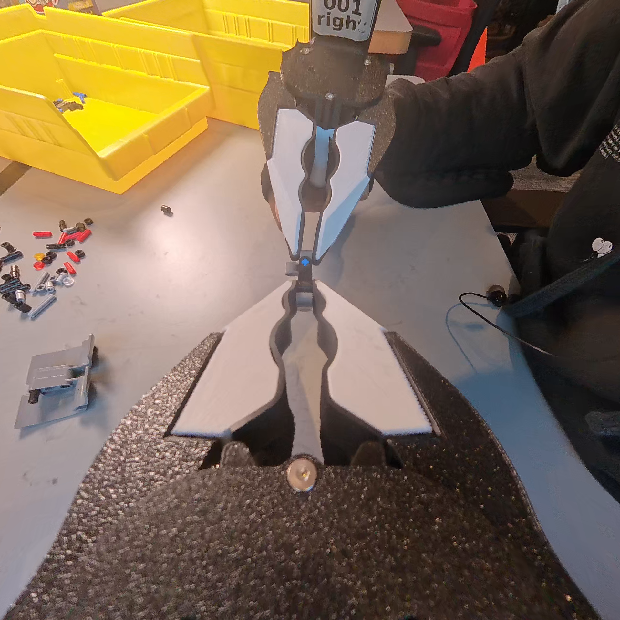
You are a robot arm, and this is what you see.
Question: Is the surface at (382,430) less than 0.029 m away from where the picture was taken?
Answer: no

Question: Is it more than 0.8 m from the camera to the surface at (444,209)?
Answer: no

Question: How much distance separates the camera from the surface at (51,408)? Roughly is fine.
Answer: 0.19 m

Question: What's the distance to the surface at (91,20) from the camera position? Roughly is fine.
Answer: 0.35 m

